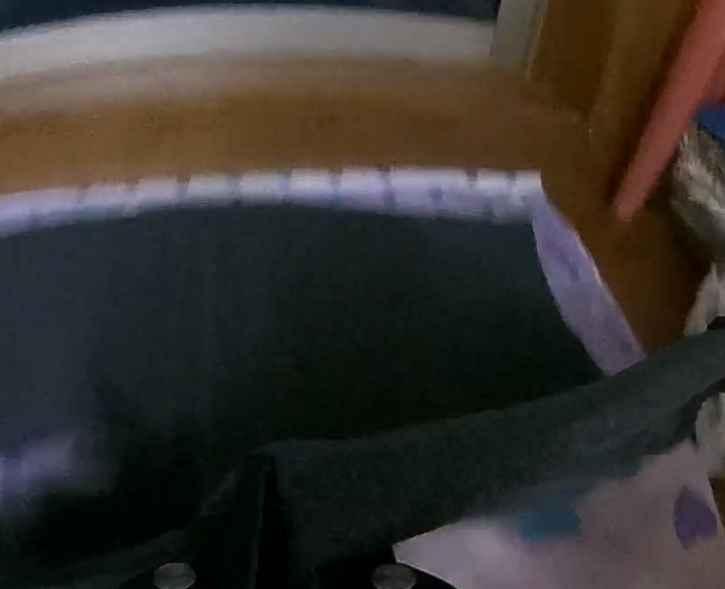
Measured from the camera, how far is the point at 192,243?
0.365 m

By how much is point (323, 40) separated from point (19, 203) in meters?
0.310

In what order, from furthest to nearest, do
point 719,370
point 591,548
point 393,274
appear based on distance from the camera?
point 393,274
point 591,548
point 719,370

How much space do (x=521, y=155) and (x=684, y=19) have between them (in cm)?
22.2

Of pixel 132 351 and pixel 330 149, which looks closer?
pixel 132 351

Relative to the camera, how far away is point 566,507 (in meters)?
0.273

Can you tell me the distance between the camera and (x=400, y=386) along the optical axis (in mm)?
306

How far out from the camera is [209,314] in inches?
12.73

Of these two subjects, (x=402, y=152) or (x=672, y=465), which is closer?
(x=672, y=465)

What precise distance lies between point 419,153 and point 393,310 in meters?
0.175

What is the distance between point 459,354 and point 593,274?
0.618ft

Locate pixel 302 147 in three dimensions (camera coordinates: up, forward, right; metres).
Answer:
(0.118, 0.429, -0.046)

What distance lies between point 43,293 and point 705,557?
1.497 ft

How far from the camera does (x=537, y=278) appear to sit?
390 mm

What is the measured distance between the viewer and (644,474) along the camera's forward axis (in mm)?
297

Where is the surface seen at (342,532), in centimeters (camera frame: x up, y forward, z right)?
(-4.5, 9.6, -0.3)

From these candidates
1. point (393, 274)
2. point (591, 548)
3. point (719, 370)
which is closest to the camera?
point (719, 370)

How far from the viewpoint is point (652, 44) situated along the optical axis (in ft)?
1.394

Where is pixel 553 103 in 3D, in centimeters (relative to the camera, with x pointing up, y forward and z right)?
(18.7, 49.4, 19.1)

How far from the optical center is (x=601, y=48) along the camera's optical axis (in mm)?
444

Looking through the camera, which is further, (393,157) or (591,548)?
(393,157)

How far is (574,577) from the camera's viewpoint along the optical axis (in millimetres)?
244
